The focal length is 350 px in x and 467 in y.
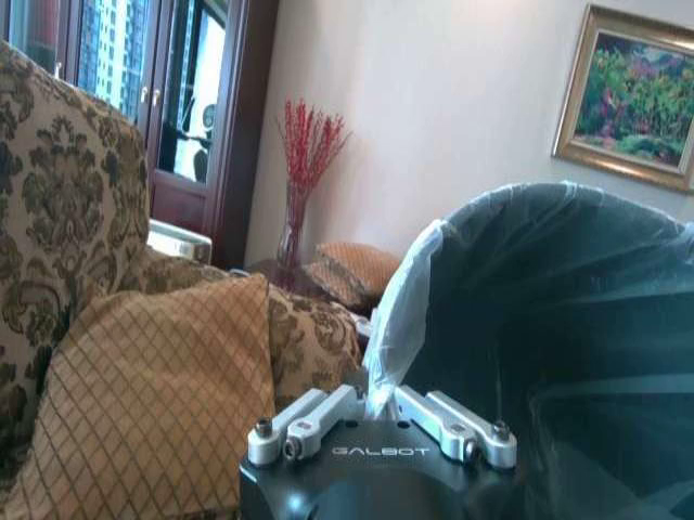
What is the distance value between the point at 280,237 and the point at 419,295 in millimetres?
1925

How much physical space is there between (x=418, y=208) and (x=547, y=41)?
1010 millimetres

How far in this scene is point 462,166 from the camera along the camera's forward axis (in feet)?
6.83

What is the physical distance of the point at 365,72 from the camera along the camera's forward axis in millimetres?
2110

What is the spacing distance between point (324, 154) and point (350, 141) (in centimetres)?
18.0

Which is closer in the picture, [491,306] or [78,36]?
[491,306]

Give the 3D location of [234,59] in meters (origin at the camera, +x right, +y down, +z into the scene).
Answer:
(-0.603, -0.775, 1.788)

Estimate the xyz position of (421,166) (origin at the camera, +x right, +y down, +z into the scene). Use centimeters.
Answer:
(41.3, -42.6, 210.5)

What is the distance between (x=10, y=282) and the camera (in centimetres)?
58.5

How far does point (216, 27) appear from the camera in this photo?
6.163ft

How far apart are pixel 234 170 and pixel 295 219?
1.260 feet

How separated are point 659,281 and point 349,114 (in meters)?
2.06

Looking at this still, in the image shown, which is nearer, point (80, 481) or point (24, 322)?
point (80, 481)

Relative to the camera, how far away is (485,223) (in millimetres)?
191

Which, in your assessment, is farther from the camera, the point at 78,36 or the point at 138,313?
the point at 78,36

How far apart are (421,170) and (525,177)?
1.966 ft

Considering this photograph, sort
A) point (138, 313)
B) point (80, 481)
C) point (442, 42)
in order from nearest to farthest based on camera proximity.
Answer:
1. point (80, 481)
2. point (138, 313)
3. point (442, 42)

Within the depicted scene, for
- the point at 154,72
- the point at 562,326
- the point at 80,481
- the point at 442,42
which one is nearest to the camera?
the point at 562,326

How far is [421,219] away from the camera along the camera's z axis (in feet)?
6.81

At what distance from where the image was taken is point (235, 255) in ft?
6.93

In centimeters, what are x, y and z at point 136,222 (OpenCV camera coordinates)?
(-55.8, -7.3, 89.7)

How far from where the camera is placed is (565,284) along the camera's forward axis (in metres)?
0.22

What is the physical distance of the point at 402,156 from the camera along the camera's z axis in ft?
6.93
